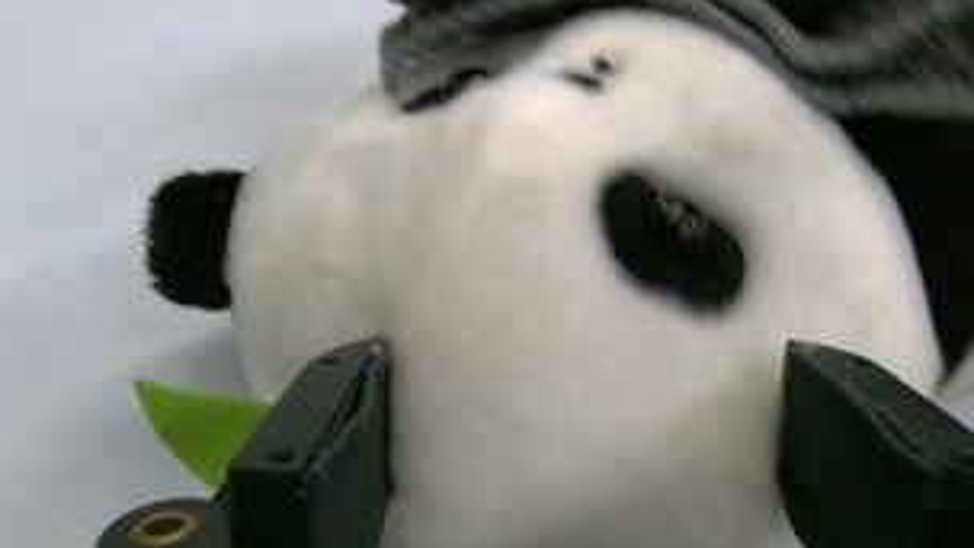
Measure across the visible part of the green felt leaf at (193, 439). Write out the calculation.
Physical size ~ 1.7 cm
Edge pixels: (189, 468), (202, 393)
Size in pixels = sqrt((202 - 189)**2 + (468 - 393)**2) = 76 px
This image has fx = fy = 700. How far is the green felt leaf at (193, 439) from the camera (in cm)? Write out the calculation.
Depth = focal length * physical size / size in pixels = 700 * 1.7 / 76 = 15.7 cm
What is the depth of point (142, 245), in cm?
18.6
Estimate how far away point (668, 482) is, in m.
0.11
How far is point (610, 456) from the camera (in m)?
0.11
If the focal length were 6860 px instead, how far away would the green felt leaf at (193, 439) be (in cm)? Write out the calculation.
Depth = focal length * physical size / size in pixels = 6860 * 1.7 / 76 = 153.4 cm
